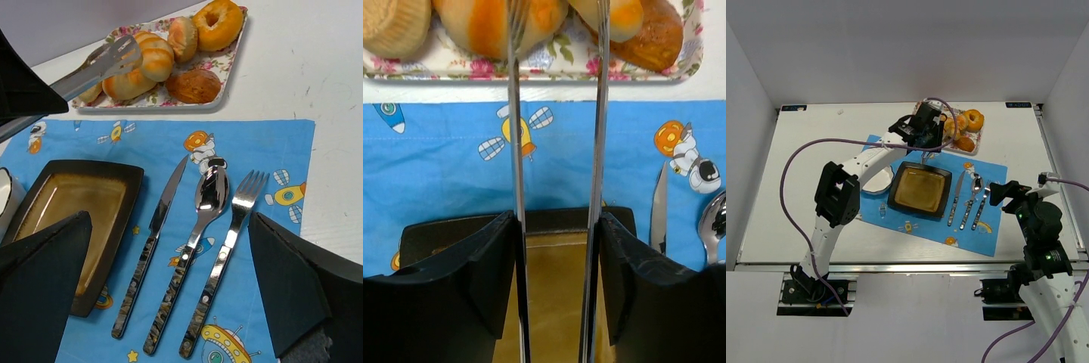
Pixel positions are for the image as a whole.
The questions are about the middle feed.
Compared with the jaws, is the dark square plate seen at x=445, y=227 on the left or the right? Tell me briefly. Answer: That's left.
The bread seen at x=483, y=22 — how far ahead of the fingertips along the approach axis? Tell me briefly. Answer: Roughly 12.9 centimeters ahead of the tips.
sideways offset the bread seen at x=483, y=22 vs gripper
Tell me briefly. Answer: Roughly 5.3 centimeters left for the bread seen at x=483, y=22.
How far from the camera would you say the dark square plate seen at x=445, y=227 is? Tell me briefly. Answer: I'd say 23.4 centimeters.
